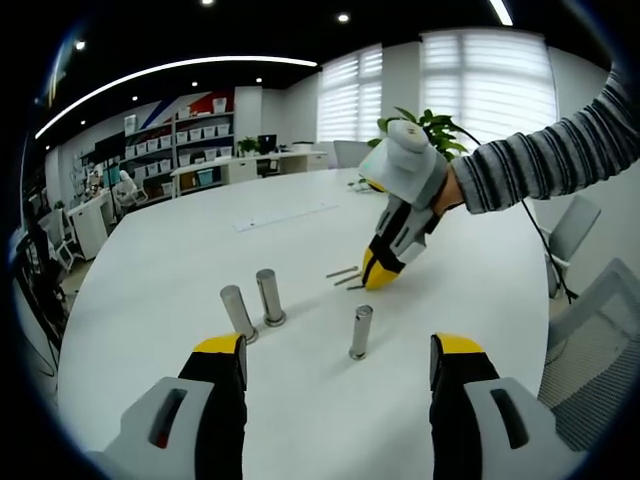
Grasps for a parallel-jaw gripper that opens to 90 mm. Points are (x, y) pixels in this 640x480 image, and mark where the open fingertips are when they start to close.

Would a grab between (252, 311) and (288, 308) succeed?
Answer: No

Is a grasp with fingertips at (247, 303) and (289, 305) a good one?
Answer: No

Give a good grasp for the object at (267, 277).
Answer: [[256, 297], [282, 301]]

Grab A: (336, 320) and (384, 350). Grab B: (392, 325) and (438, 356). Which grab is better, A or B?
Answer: A

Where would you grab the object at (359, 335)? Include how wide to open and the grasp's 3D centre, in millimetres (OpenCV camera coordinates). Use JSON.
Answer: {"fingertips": [[342, 321], [381, 344]], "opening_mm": 43, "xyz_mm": [26, 78, 175]}

